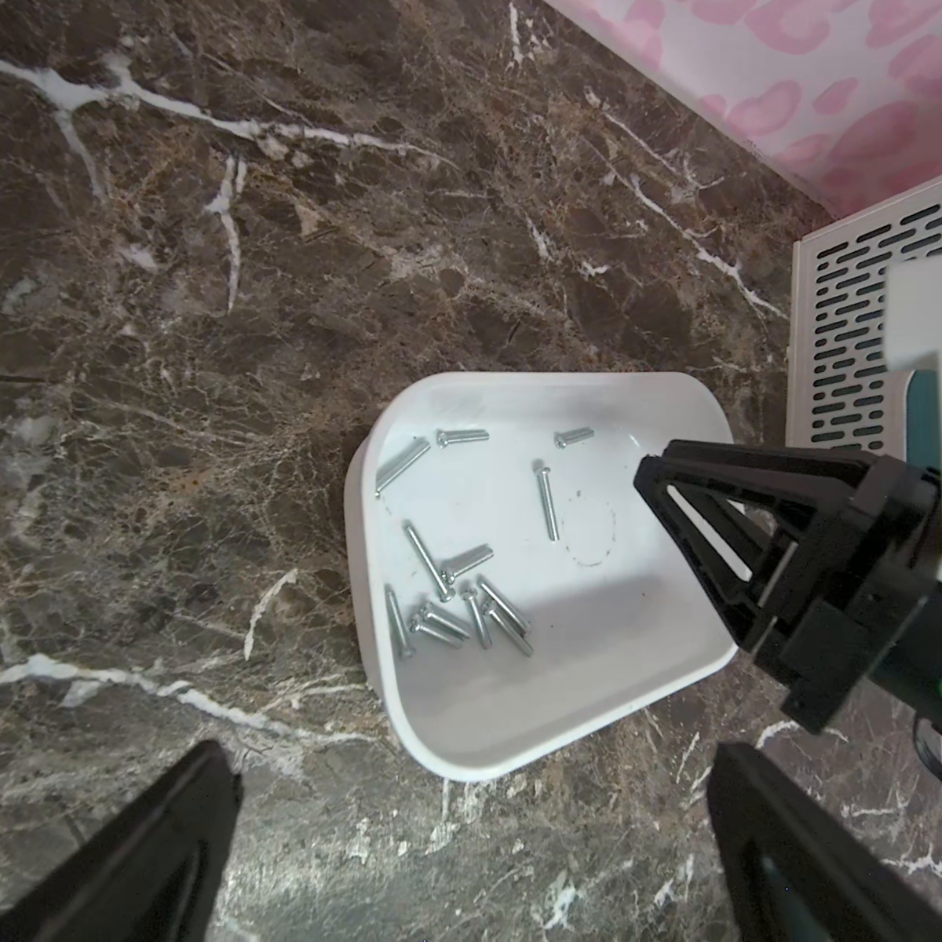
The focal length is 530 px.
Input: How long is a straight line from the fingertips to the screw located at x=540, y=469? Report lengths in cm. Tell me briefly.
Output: The straight-line distance between the gripper tips and the screw located at x=540, y=469 is 22.9 centimetres.
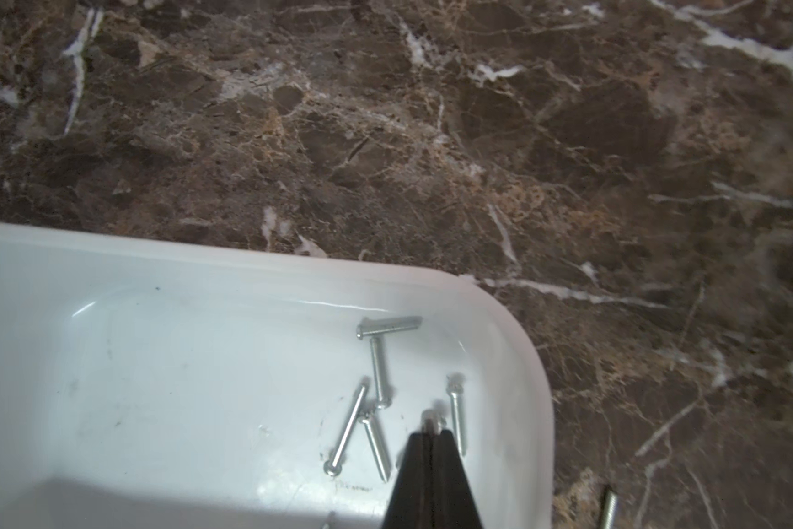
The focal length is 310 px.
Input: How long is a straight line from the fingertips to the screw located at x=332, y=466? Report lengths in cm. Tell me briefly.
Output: The straight-line distance between the gripper tips and the screw located at x=332, y=466 is 9.0 centimetres.
